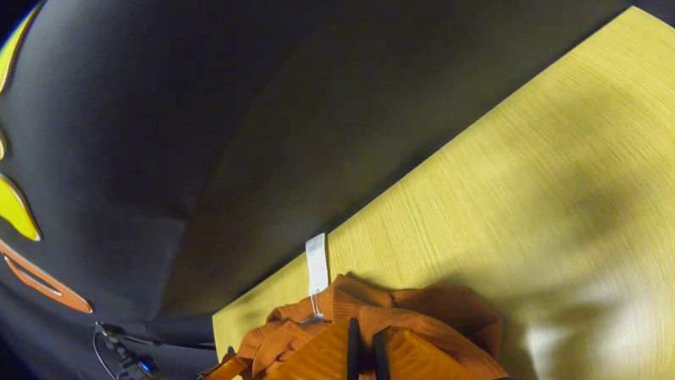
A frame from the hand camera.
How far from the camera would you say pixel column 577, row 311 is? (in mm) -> 138 mm.
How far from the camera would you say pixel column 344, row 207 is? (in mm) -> 365 mm.
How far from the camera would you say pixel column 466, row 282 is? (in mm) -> 235 mm.
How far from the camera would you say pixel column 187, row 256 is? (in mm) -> 298 mm.
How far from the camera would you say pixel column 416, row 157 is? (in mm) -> 316 mm.
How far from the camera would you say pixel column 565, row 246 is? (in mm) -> 173 mm.
